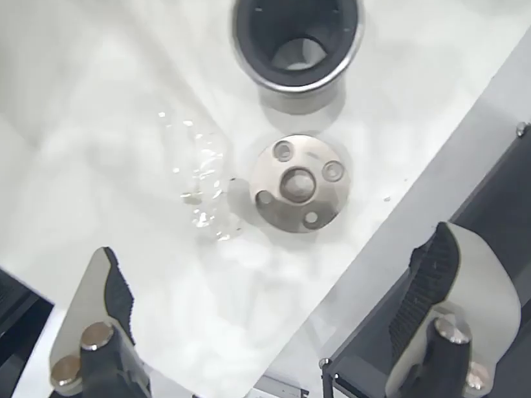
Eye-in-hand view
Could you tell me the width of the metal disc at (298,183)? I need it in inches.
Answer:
My estimate is 2.2 inches.
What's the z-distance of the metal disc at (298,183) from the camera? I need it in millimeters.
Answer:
176 millimeters.
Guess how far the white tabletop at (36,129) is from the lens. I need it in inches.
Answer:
About 8.2 inches.
